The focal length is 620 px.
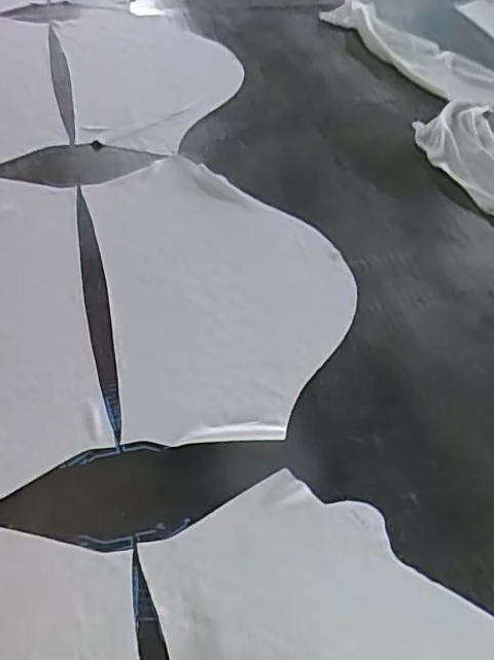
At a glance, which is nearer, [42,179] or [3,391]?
[3,391]

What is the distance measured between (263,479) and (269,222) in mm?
372

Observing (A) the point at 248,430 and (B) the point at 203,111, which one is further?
(B) the point at 203,111

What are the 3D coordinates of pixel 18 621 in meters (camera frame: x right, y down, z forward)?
(-0.176, 0.224, 0.450)

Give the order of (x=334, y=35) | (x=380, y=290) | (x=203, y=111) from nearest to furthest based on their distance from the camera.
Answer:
(x=380, y=290), (x=203, y=111), (x=334, y=35)

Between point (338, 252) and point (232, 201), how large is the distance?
0.164 metres

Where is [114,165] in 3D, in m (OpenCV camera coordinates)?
(-0.187, -0.230, 0.873)

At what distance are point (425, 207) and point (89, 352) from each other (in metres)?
0.508

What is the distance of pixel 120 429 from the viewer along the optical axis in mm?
577

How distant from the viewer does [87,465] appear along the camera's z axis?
544mm

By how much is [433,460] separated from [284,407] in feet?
0.483

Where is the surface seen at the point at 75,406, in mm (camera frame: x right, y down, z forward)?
(-165, 73, 579)

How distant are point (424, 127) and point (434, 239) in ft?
1.028

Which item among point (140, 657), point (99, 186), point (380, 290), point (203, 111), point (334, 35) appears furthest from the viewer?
point (334, 35)

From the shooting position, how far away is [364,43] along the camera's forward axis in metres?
1.311

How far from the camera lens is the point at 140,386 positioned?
0.615m

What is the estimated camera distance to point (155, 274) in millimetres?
731

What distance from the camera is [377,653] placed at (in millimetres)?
469

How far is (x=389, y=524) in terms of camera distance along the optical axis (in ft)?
1.777

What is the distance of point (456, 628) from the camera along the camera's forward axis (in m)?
0.489

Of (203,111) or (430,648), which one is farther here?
(203,111)

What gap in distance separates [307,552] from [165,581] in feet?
0.401

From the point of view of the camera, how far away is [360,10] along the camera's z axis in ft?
4.409
